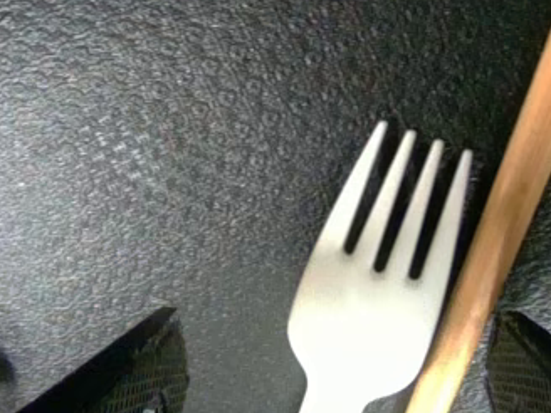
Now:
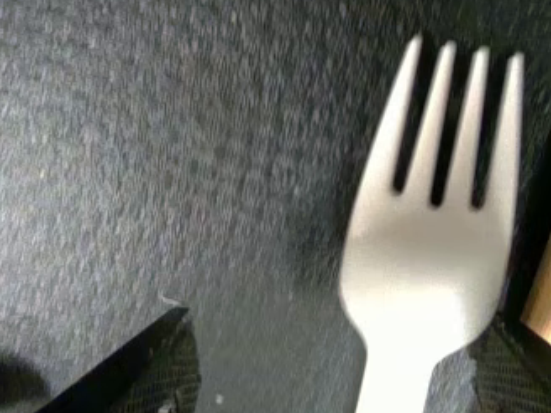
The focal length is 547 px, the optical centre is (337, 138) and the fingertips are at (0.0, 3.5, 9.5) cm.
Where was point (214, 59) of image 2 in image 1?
[195, 91]
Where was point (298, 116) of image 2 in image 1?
[264, 149]
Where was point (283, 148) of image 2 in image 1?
[248, 175]
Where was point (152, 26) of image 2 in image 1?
[142, 57]
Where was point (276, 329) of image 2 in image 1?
[240, 342]
